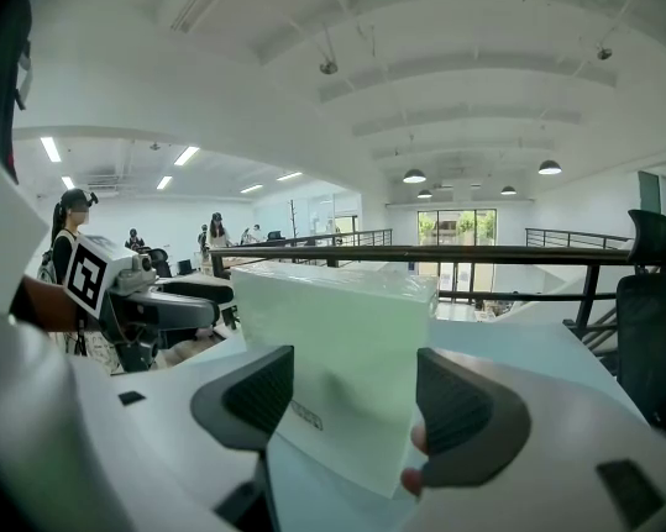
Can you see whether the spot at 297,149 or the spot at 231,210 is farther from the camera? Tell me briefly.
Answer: That's the spot at 231,210.
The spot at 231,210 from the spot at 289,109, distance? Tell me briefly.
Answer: approx 5.15 meters
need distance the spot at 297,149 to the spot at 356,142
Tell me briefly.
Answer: Just about 2.30 meters.
